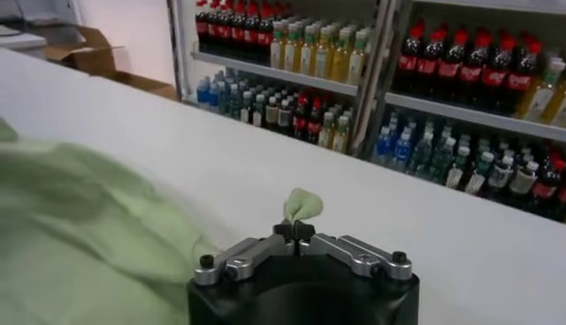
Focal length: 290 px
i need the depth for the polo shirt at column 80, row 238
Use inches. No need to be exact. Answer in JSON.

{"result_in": 13}

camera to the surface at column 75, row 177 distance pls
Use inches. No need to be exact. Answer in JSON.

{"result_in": 14}

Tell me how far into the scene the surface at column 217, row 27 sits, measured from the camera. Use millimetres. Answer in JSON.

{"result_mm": 1365}

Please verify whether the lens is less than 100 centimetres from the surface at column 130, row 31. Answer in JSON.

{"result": false}

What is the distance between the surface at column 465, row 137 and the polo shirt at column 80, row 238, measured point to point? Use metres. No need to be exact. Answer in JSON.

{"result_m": 1.30}

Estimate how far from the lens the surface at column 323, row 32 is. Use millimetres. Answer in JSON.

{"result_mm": 1172}

